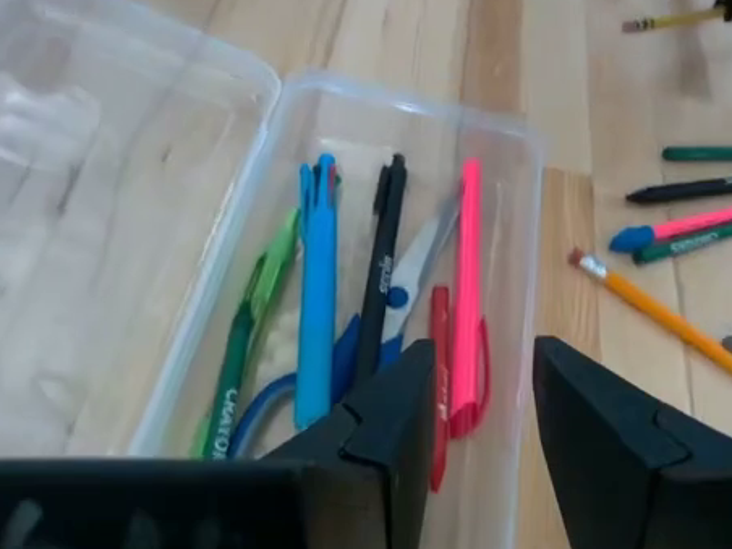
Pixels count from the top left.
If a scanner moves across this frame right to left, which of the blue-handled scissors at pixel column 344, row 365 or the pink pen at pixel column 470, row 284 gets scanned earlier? the pink pen
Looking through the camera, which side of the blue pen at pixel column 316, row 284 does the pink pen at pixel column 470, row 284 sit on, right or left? right
